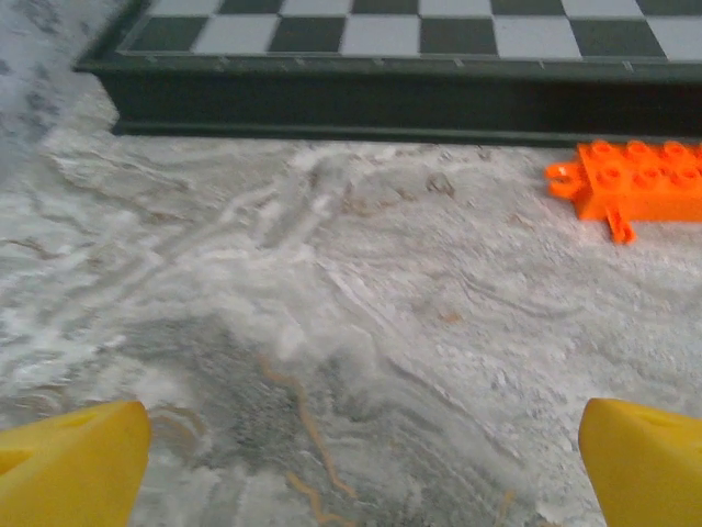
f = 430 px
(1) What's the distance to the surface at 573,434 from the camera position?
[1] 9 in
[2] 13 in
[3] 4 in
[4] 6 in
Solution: [4]
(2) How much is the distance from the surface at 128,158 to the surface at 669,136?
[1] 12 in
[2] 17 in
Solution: [1]
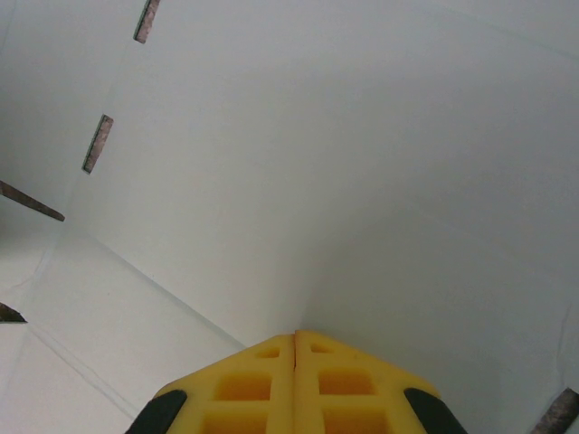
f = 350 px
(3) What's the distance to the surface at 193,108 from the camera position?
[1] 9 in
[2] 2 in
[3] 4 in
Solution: [3]
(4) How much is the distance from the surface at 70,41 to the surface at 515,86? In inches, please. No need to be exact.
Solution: 5 in
